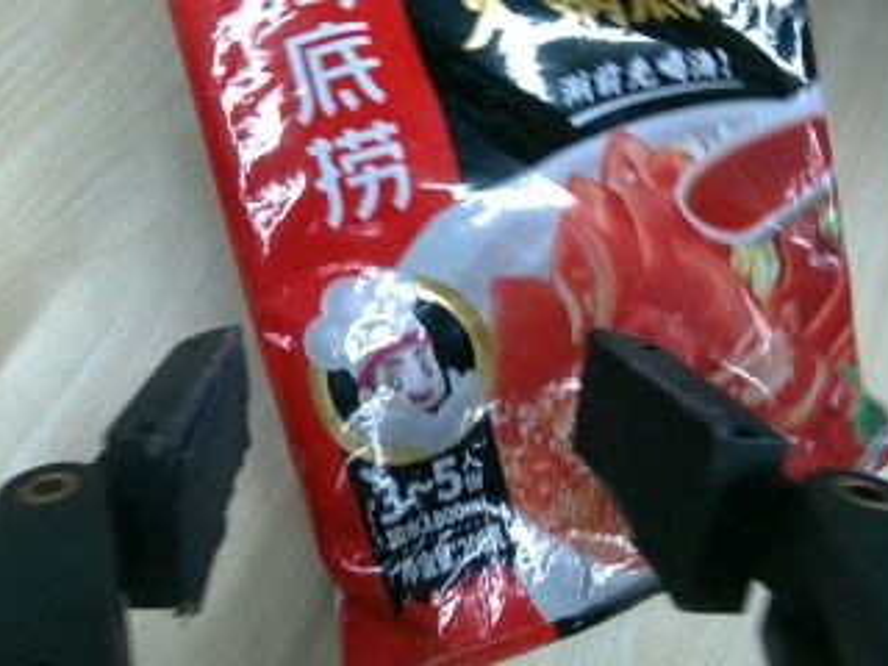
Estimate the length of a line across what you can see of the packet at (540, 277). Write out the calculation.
Actual span ~ 14.1 cm
Opposite edges: (263, 350), (837, 200)
Apparent span = sqrt((837 - 263)**2 + (350 - 200)**2) = 593 px
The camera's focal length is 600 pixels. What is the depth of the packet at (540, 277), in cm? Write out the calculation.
Distance from the camera = focal length * actual span / apparent span = 600 * 14.1 / 593 = 14.3 cm
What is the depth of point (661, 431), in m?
0.08
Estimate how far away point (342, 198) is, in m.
0.13
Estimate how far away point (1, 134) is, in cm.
16.7
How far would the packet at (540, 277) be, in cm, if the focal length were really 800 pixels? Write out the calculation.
Distance from the camera = focal length * actual span / apparent span = 800 * 14.1 / 593 = 19.0 cm
